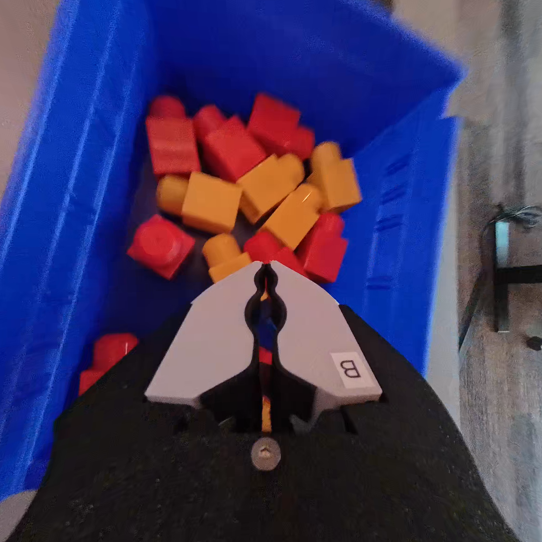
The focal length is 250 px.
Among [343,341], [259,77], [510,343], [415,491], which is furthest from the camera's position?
[510,343]

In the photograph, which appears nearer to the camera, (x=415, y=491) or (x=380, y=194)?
(x=415, y=491)

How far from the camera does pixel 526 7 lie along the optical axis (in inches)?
58.65

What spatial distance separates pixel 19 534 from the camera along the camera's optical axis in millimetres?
41

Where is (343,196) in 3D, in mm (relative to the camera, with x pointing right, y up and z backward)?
(62, 63, -216)

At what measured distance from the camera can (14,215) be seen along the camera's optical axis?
9.5cm

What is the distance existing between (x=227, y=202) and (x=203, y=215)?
0.066 ft

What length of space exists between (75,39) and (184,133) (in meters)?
0.08

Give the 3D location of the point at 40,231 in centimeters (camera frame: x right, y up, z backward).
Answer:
(-9.9, 1.7, -10.9)

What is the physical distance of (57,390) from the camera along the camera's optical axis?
142 millimetres

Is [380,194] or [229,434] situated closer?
[229,434]

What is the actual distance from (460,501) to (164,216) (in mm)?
218

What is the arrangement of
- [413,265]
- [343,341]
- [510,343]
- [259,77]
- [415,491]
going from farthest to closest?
[510,343] → [259,77] → [413,265] → [343,341] → [415,491]

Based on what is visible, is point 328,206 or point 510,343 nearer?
point 328,206

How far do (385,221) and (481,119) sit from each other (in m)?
1.70

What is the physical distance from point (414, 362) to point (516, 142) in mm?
1943

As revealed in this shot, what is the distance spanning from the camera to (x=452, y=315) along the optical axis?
284mm

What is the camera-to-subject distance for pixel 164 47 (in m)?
0.18

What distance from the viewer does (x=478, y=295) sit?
49.21 inches

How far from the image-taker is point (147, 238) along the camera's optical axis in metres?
0.14

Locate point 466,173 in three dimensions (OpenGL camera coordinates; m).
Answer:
(0.992, 0.492, -1.289)

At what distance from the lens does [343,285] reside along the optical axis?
221mm

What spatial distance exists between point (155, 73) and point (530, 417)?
2039 millimetres
